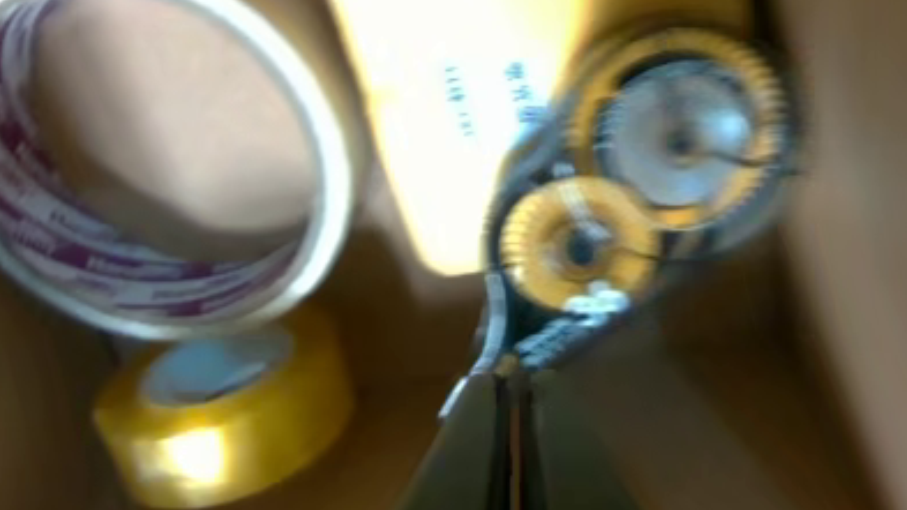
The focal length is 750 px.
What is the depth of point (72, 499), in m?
0.180
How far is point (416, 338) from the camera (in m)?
0.196
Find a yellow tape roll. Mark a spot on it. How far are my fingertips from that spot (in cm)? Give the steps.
Where the fingertips would meet: at (510, 430), depth ≈ 9.5 cm
Yellow tape roll: at (225, 411), depth ≈ 15.8 cm
Ahead = object depth - fingertip depth = 15.8 - 9.5 = 6.3 cm
Right of the fingertips ≈ -6.0 cm
Down from the fingertips ≈ 1.9 cm
Total distance = √(ahead² + right² + down²) = √(6.3² + (-6.0)² + 1.9²) = 8.9 cm
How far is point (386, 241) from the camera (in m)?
0.185
